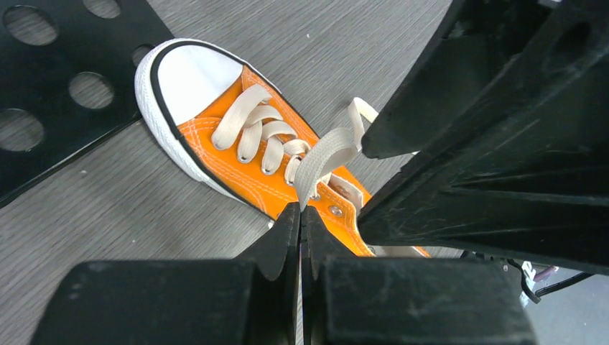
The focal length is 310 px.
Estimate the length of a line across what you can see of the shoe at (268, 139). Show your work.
Physical size ~ 15.3 cm
Opposite edges: (135, 82), (351, 174)
Size in pixels = sqrt((351 - 135)**2 + (174 - 82)**2) = 235 px
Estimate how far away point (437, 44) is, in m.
0.12
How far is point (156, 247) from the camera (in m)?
0.21
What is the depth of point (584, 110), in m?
0.07
